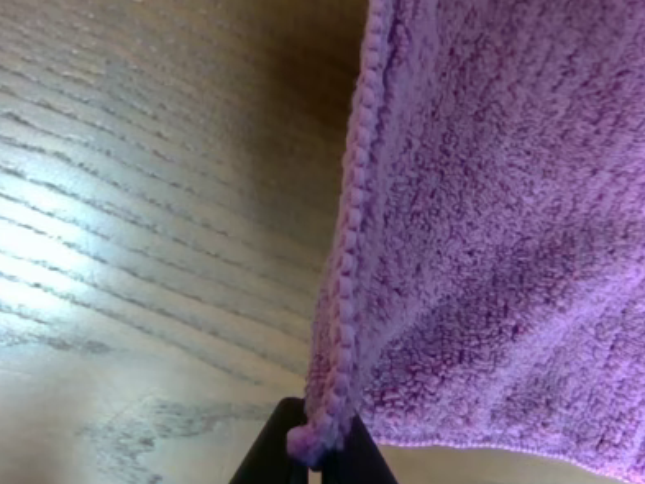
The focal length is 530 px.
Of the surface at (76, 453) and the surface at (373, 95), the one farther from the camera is the surface at (76, 453).
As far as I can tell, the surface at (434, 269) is 15.9 centimeters from the camera.
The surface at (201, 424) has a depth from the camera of 16.9 centimeters.
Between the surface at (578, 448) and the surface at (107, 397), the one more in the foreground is the surface at (107, 397).
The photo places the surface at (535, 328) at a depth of 16.7 centimeters.
